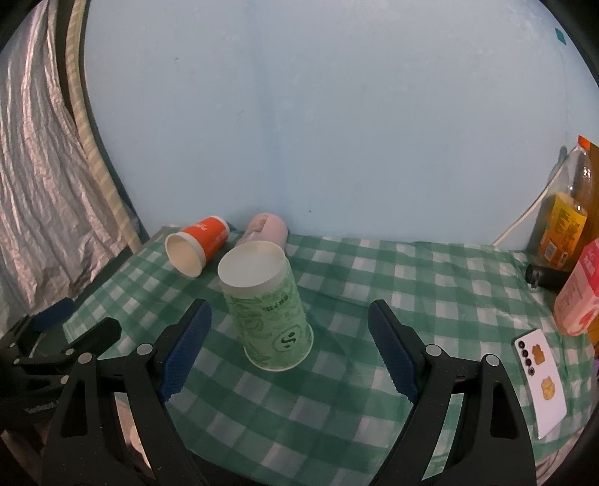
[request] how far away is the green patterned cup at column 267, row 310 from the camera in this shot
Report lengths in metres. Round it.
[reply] 0.18 m
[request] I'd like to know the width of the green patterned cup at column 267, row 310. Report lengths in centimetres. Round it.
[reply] 6 cm
